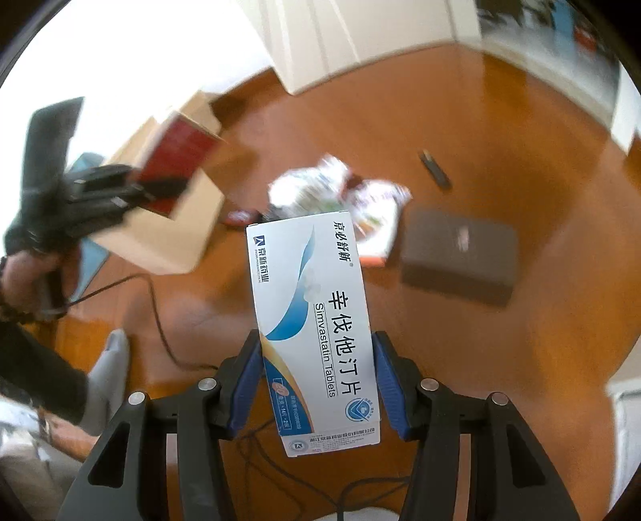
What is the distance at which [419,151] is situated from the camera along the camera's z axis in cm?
33.7

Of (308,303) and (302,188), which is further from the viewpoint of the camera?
(302,188)

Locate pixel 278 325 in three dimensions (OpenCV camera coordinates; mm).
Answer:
(-18, 24, 111)

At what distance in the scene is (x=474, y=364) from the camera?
0.639ft

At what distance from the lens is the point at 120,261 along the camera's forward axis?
54.9 centimetres

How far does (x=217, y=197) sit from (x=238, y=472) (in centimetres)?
50.0

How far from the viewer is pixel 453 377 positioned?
7.84 inches

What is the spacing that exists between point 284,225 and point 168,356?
0.350 metres

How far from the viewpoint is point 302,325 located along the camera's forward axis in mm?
111

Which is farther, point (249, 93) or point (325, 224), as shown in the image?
point (249, 93)

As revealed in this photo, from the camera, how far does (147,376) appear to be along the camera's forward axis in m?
0.334

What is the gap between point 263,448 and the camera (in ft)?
0.774

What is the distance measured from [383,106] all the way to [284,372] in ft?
1.763

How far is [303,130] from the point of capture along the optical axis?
0.485m

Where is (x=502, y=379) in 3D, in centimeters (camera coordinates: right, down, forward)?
(17.9, 10.2, 17.4)

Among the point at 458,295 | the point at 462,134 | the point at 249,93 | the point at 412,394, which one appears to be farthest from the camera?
the point at 249,93

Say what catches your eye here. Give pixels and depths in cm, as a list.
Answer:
- pill box (312, 321): 11.1 cm

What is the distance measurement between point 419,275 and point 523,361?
15.2 centimetres
